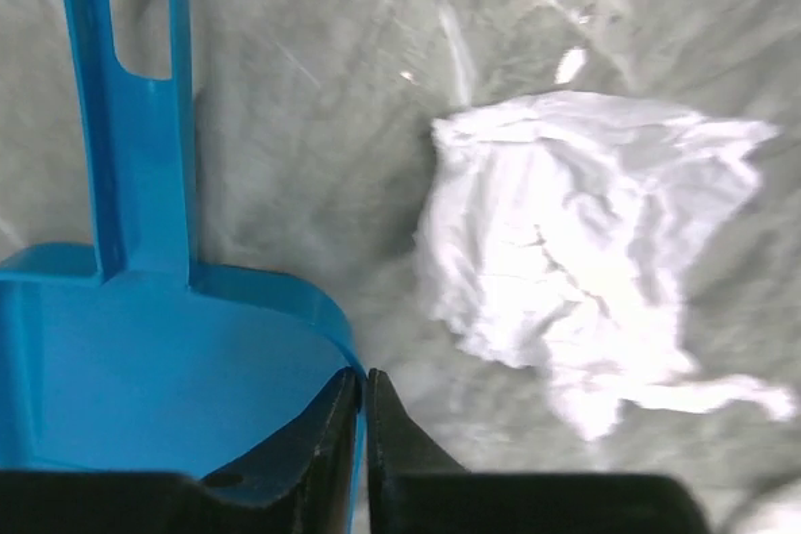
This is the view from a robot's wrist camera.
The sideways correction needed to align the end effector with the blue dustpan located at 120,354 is 73 millimeters left.
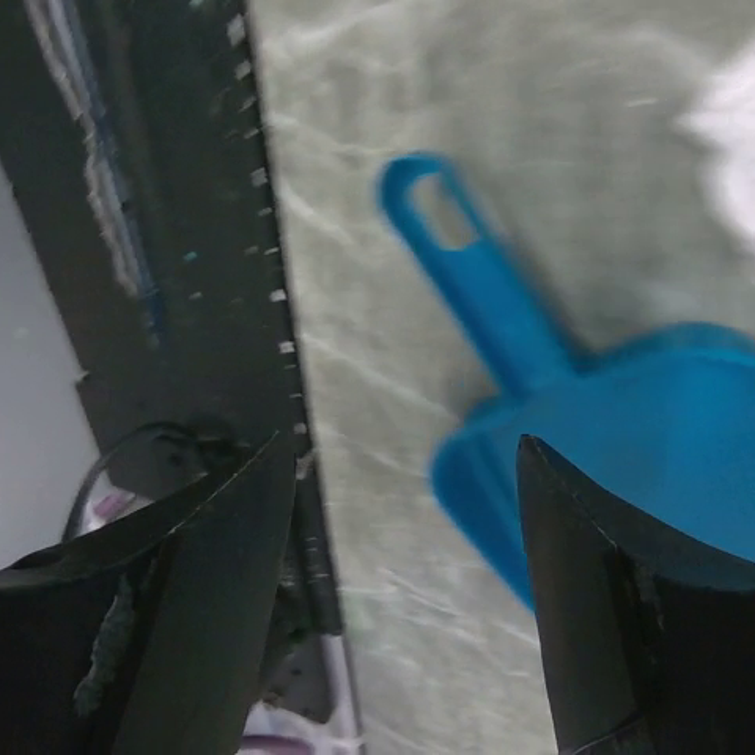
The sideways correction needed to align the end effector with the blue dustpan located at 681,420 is 81 millimeters right.
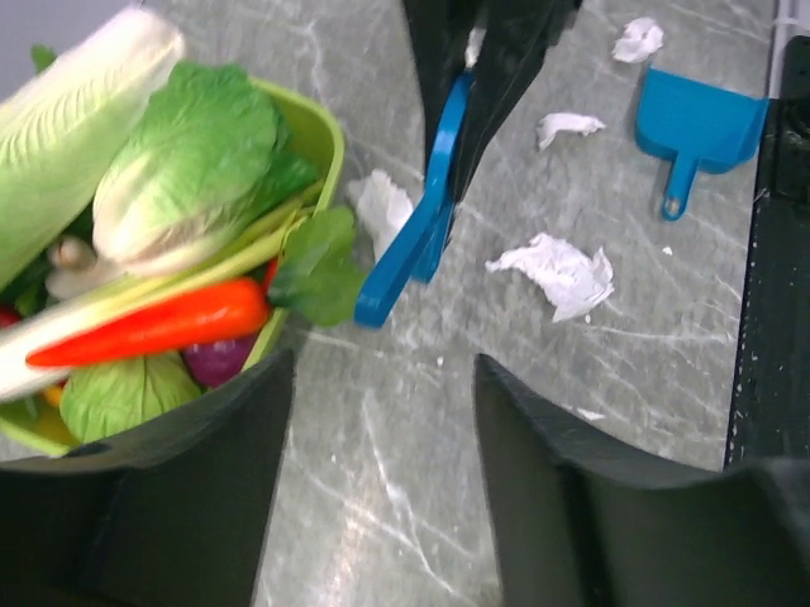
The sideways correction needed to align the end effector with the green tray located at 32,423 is 295 millimeters left.
